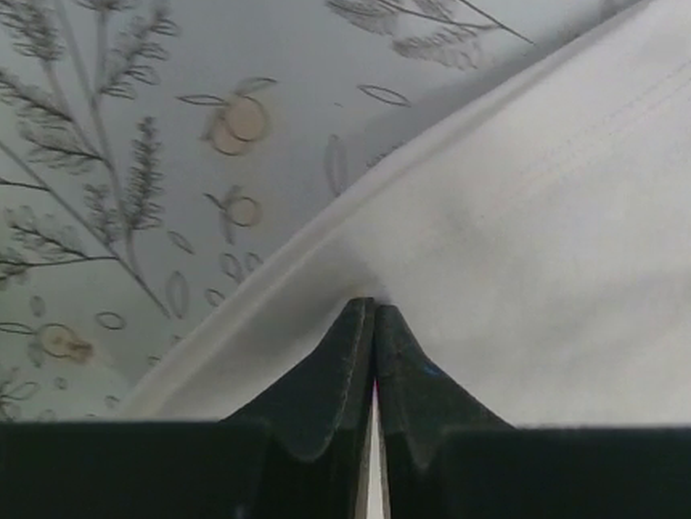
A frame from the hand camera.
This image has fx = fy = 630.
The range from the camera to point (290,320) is 0.15 m.
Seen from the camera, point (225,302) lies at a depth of 0.15 m.
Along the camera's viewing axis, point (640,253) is 0.15 m out.
